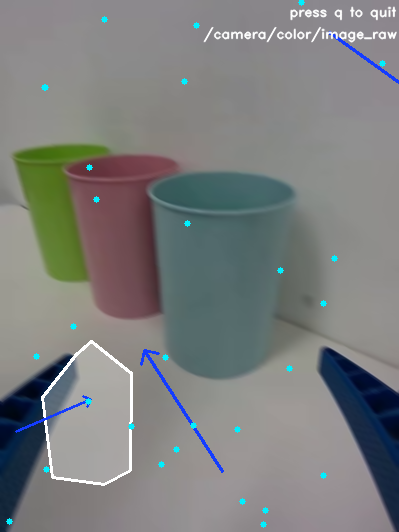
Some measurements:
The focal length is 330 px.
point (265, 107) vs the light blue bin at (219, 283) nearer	The light blue bin at (219, 283).
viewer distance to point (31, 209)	0.569 meters.
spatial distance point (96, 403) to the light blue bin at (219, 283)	0.206 meters.
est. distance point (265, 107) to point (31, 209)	0.419 meters.
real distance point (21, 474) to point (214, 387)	0.331 meters.
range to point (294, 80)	0.376 meters.
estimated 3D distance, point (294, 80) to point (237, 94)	0.077 meters.
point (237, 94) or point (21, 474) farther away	Point (237, 94).
